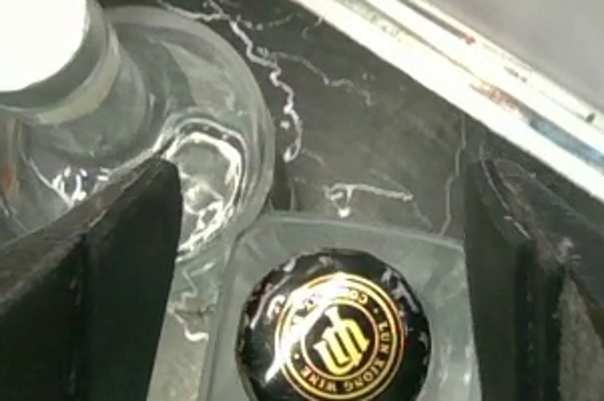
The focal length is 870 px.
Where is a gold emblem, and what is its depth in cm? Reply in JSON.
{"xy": [340, 319], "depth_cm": 12.4}
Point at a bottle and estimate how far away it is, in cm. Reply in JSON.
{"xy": [115, 87], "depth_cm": 21.4}
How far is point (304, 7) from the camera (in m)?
0.444
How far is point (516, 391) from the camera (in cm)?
10.7
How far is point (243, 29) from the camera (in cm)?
44.0
